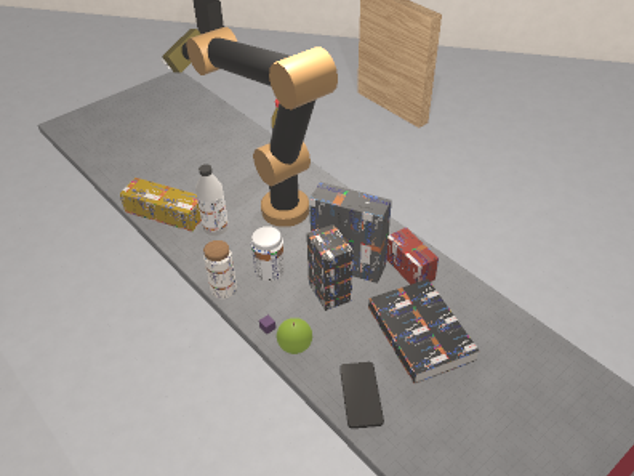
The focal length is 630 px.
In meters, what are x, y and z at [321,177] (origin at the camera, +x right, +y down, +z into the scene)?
(0.011, -0.170, 1.754)

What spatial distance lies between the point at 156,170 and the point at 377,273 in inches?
29.17

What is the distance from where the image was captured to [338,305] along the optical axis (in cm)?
141.4

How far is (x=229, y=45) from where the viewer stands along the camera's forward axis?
151.3 centimetres

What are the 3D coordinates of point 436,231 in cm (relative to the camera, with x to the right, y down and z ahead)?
(54.4, -2.9, 284.4)

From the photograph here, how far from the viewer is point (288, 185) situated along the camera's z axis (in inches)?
60.91

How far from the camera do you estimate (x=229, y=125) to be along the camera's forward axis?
1.943 m

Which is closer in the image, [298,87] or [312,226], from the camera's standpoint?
[298,87]

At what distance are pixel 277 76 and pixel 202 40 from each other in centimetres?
43.4

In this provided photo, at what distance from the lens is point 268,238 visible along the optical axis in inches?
55.60

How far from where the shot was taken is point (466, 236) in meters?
2.817

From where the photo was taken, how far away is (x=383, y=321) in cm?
134.1

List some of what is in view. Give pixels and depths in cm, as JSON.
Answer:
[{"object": "jar", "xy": [268, 254], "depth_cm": 140.4}, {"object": "book", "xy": [421, 330], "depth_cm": 132.0}, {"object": "box", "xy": [354, 225], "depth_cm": 136.6}]

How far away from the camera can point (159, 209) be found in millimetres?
1593

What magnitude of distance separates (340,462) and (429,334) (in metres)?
0.932

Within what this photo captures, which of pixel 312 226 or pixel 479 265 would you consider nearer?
pixel 312 226

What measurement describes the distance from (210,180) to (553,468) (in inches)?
37.65

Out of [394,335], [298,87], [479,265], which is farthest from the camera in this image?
[479,265]
